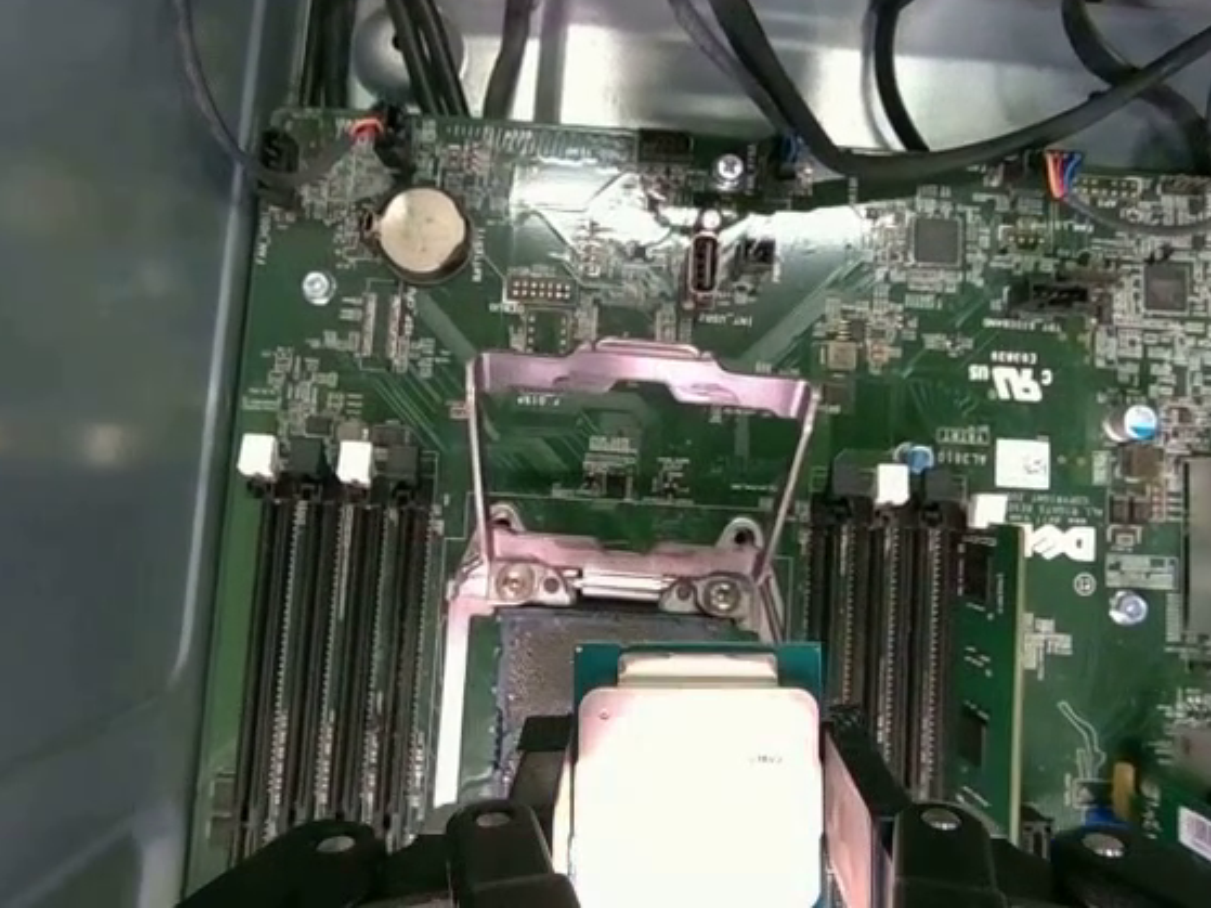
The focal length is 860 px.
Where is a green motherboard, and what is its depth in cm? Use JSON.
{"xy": [962, 339], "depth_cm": 20.7}
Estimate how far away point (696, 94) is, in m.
0.224
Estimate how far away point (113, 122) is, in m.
0.148
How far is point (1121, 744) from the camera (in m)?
0.199
